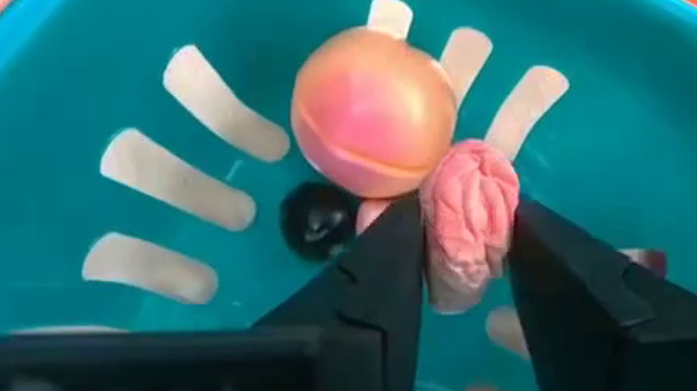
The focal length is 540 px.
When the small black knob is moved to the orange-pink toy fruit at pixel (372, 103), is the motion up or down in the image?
up
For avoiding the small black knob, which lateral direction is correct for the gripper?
right
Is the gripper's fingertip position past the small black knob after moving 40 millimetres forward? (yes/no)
No
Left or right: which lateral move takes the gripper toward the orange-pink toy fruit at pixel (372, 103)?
left
